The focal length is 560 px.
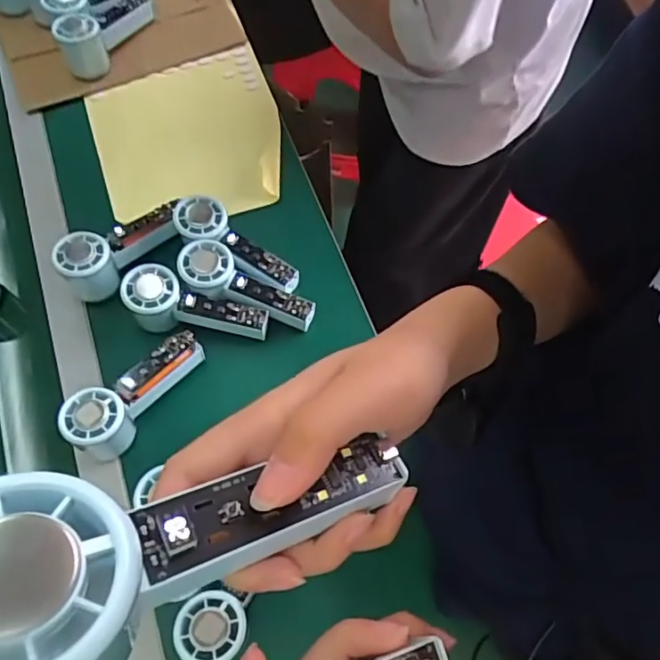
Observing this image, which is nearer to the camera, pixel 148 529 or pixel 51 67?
pixel 148 529

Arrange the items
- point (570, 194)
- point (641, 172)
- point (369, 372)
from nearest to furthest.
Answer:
point (369, 372) → point (641, 172) → point (570, 194)

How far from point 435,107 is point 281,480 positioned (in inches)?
26.70

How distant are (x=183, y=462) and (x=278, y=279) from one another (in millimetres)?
442

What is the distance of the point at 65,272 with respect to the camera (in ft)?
2.01

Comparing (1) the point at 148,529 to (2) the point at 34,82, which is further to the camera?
(2) the point at 34,82

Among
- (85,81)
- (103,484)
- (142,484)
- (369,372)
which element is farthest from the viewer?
(85,81)

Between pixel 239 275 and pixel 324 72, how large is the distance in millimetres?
964

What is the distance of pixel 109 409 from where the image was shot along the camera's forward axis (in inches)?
21.57

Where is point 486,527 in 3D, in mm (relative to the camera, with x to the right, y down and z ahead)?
(109, 138, 377)

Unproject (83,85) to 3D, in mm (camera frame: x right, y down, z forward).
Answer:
(-326, -322, 793)

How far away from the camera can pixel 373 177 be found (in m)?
1.13

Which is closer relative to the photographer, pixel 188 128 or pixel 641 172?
pixel 641 172

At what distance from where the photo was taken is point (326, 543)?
8.09 inches

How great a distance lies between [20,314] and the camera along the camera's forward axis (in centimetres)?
70.3

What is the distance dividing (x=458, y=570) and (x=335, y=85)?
134.0 cm

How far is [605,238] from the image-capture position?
29.9 centimetres

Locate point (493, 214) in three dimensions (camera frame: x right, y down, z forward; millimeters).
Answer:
(289, -199, 981)

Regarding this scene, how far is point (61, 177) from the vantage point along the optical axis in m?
0.76

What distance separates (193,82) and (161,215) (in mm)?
251

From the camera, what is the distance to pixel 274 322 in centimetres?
63.3

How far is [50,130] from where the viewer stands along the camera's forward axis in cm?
76.8

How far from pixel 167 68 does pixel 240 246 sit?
0.34m
